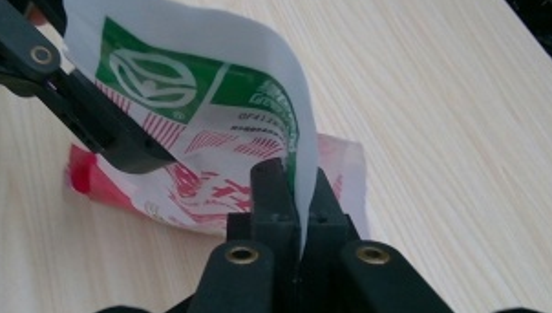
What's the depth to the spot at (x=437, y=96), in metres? 0.366 m
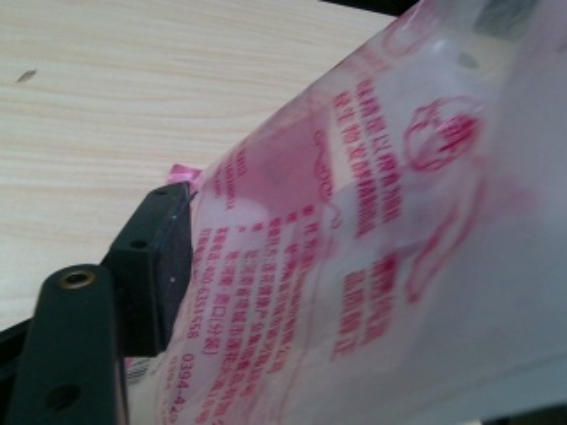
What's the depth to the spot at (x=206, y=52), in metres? 0.304 m
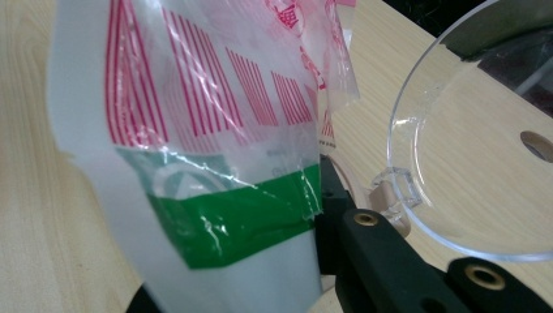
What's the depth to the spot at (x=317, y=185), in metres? 0.083 m
